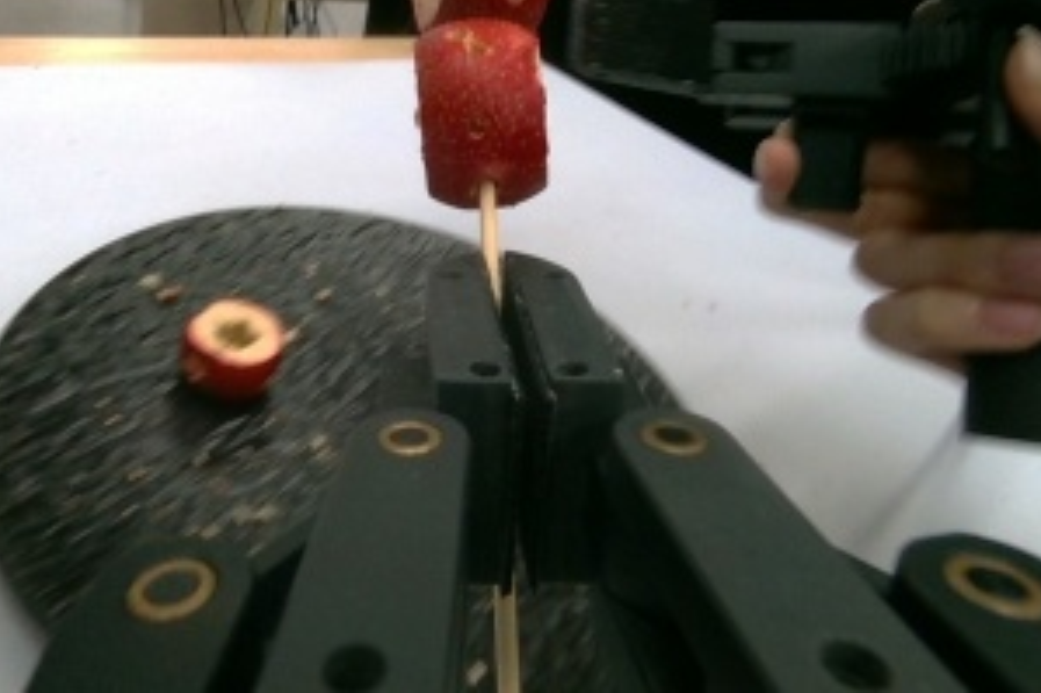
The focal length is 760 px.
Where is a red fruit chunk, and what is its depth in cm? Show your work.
Pixel: (478, 67)
Edge pixels: (476, 19), (486, 178)
Span in pixels = √((486 − 476)² + (178 − 19)²) = 159 px
True span ≈ 2.3 cm
Distance = focal length × true span / span in pixels = 760 × 2.3 / 159 = 11.0 cm
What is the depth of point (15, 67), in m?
0.386
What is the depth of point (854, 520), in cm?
25.9
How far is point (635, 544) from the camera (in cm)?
6.6
